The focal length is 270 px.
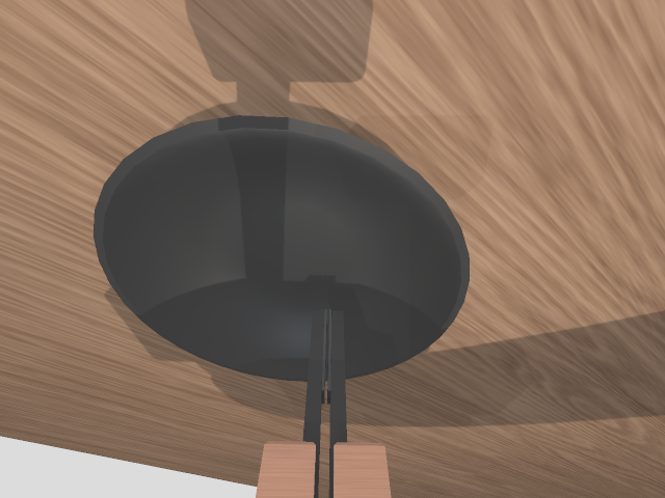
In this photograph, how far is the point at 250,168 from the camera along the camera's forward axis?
105 millimetres

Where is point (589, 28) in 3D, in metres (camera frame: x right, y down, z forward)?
(0.079, -0.067, 0.082)

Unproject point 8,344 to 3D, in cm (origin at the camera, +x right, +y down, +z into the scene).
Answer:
(-26.7, 7.9, 22.2)

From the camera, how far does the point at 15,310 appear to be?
0.191 m

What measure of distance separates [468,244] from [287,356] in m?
0.121

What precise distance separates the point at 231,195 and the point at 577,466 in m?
0.557

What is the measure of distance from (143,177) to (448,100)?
0.108 meters

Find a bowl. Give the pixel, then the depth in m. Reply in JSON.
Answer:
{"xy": [280, 245], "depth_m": 0.137}

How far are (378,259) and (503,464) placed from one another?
438 millimetres

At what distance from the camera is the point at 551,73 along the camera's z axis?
90 mm

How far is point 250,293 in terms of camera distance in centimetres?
15.9

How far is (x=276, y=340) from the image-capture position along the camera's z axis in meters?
0.166

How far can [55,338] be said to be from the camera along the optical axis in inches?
8.38

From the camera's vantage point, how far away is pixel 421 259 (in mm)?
120

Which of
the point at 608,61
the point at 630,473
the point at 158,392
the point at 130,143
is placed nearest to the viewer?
the point at 608,61

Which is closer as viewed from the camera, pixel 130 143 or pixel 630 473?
pixel 130 143

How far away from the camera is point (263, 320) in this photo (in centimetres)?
16.4

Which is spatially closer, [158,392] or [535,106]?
[535,106]
